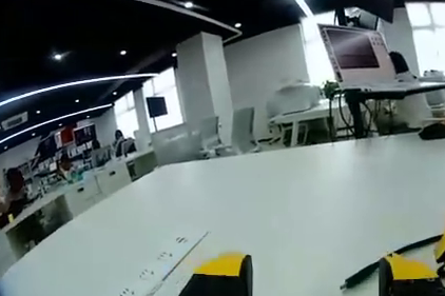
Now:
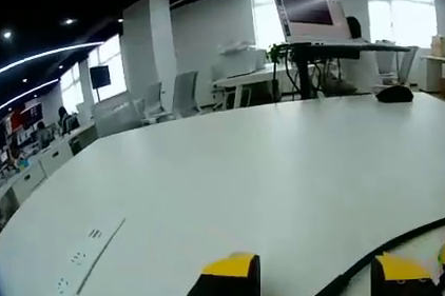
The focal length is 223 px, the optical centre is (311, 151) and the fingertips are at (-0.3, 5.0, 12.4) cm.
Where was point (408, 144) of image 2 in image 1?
[444, 174]
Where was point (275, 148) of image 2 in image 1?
[327, 180]
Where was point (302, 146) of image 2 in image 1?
[353, 180]
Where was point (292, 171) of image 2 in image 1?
[344, 199]
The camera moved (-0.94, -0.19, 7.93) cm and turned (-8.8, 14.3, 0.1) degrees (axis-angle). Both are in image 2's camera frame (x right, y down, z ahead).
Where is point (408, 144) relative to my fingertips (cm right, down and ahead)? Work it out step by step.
In image 1: (444, 174)
Lens distortion: too large to triangulate
Depth by eye ~ 29.2 cm
Right of the camera ~ 13.7 cm
Down from the camera ~ -0.9 cm
From the fingertips = (right, down, depth) - fingertips = (13.7, -0.9, 29.2) - (-0.3, 5.0, 12.4) = (14.0, -5.9, 16.8) cm
Between the fingers? no
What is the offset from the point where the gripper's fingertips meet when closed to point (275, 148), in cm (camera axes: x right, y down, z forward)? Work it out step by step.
In image 1: (327, 180)
Lens distortion: small
Corrected for the turn = (327, 180) rotated by (8.8, -14.3, -0.1) degrees = (271, 146)
Shift in x = 271 - 275 = -4 px, too small to triangulate
Depth by eye ~ 32.2 cm
Right of the camera = (x - centre x) * depth / focal length = (275 - 311) * 32.2 / 223 = -5.2 cm
Down from the camera = (y - centre y) * depth / focal length = (148 - 151) * 32.2 / 223 = -0.4 cm
From the fingertips = (right, down, depth) - fingertips = (-5.2, -0.4, 32.2) - (-0.3, 5.0, 12.4) = (-4.9, -5.4, 19.8) cm
Between the fingers? no
